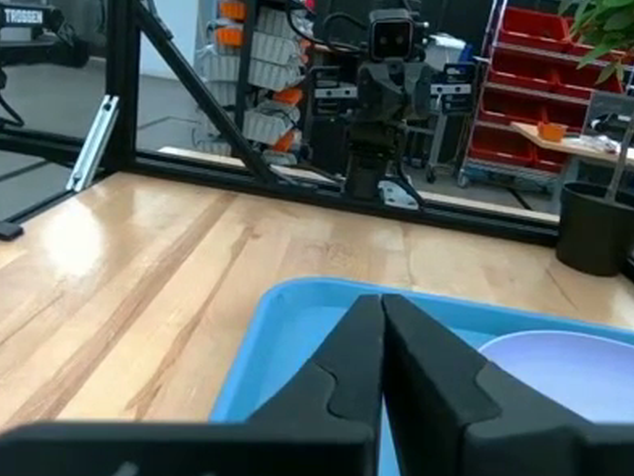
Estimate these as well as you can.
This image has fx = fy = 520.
Looking at the spot at pixel column 263, row 71 and the spot at pixel column 512, row 49, the camera sits closer to the spot at pixel column 263, row 71.
In this photo, of the spot at pixel column 300, row 297 and the spot at pixel column 212, row 54, the one closer to the camera is the spot at pixel column 300, row 297.
A straight line from the spot at pixel column 236, row 5 to the spot at pixel column 263, row 71 would be 1ft long.
